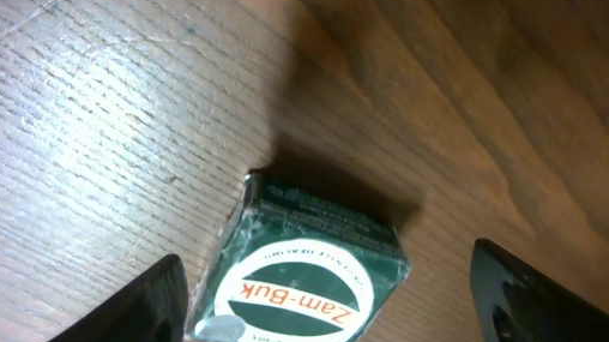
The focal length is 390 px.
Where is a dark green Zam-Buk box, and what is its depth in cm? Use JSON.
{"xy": [309, 268], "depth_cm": 12.6}
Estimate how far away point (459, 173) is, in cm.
15.1
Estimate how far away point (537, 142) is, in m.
0.15
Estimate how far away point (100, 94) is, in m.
0.12
